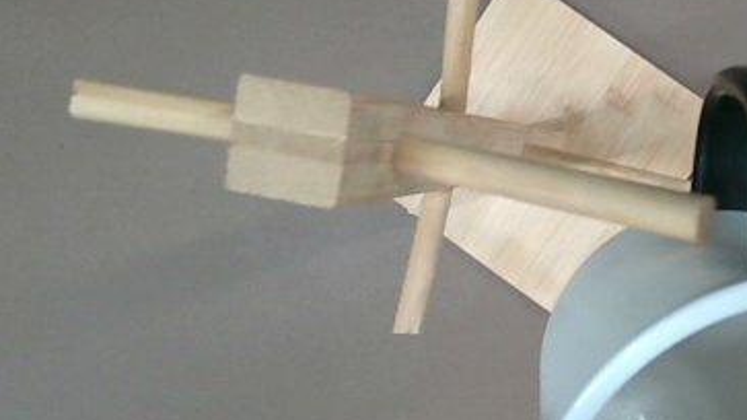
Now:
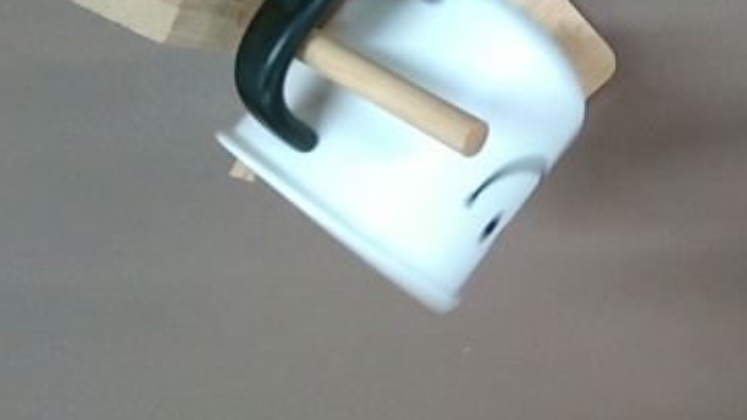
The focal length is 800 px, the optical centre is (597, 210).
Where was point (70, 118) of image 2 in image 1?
[188, 302]
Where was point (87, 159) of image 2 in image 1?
[210, 339]
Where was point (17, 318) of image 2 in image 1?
out of view
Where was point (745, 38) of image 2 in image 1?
out of view
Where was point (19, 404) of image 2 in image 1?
out of view
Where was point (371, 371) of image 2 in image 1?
out of view
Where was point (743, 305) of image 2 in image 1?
out of view
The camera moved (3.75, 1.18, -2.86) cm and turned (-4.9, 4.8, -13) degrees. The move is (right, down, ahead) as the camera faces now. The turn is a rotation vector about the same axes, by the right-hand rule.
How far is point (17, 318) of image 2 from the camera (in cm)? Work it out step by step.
In image 1: out of view, so can't triangulate
Depth ≈ 55.8 cm
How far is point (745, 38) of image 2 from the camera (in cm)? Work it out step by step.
In image 1: out of view, so can't triangulate
Depth ≈ 51.0 cm
